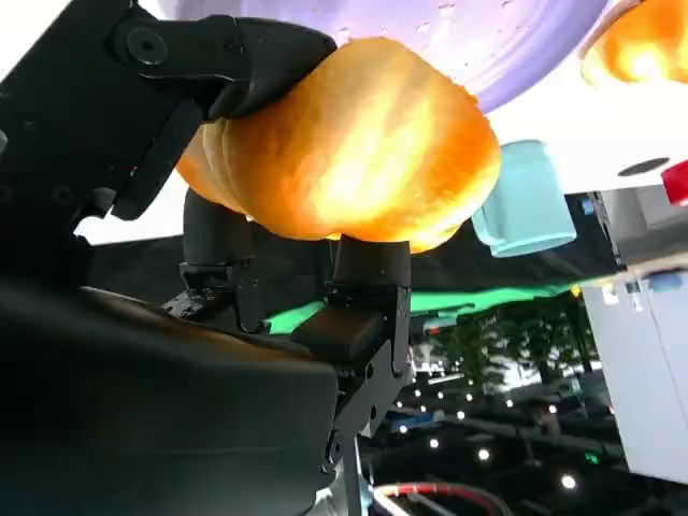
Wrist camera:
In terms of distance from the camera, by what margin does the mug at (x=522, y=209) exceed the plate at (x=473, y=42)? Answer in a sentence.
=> The depth of the mug at (x=522, y=209) minus the depth of the plate at (x=473, y=42) comes out to 152mm.
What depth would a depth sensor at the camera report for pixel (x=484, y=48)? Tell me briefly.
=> The distance between the lens and pixel (x=484, y=48) is 242mm.
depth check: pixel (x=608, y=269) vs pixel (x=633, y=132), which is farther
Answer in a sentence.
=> Depth comparison of pixel (x=608, y=269) and pixel (x=633, y=132): the farther is pixel (x=608, y=269).
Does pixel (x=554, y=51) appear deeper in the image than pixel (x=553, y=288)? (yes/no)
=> No
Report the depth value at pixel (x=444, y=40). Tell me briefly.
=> Along the camera's viewing axis, pixel (x=444, y=40) is 232mm out.
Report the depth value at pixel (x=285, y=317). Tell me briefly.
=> Pixel (x=285, y=317) lies at roughly 794mm from the camera.
